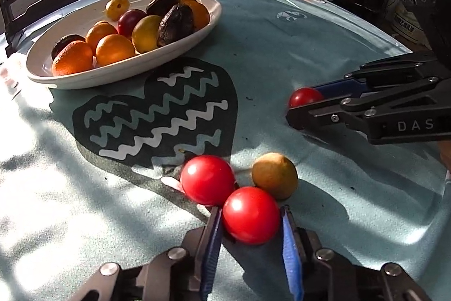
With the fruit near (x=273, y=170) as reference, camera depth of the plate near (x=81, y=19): farther.
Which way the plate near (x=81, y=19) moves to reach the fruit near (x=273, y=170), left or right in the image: right.
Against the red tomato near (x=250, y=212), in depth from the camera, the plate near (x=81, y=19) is farther.
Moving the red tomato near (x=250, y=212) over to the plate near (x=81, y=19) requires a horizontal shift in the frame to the left.
